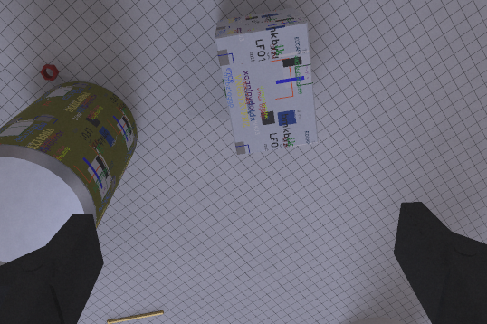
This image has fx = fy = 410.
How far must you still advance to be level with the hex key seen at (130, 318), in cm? Approx. 18.5 centimeters
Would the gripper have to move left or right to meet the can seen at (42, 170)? Left
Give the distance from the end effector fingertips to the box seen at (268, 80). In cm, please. Approx. 12.9 centimeters
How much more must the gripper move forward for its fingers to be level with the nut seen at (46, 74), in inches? Approx. 7.1 inches
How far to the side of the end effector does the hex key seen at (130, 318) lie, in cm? 10.4 centimeters to the left
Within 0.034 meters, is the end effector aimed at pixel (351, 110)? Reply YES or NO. NO
